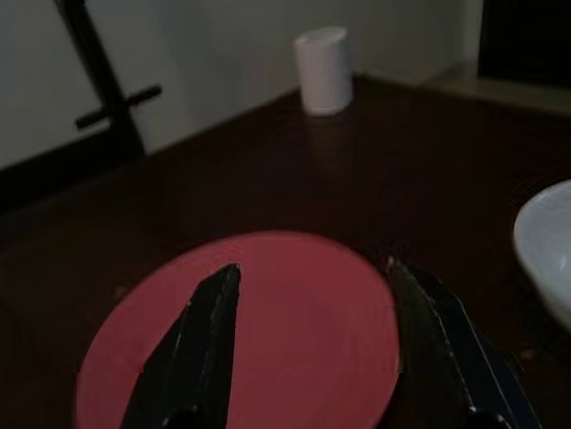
Operator: Which of the spot at pixel (159, 348) or the pink plate at (287, 328) is the shorter distance from the camera?
Robot: spot at pixel (159, 348)
Operator: Does the spot at pixel (434, 281) or the spot at pixel (517, 310) sit farther from the camera?
Robot: spot at pixel (517, 310)
Operator: Distance of the pink plate at (287, 328) relative to the spot at pixel (434, 281) in metres? Just the number.
Robot: 0.217
Operator: distance from camera to the spot at pixel (56, 364) in metres? Just the number.
Robot: 0.315
Operator: Give the depth of the spot at pixel (22, 276) relative to the camera. In metres, please. Just the number.
Robot: 0.419
Operator: Depth reading at the spot at pixel (124, 326) in metres? Just the number.
Robot: 0.313
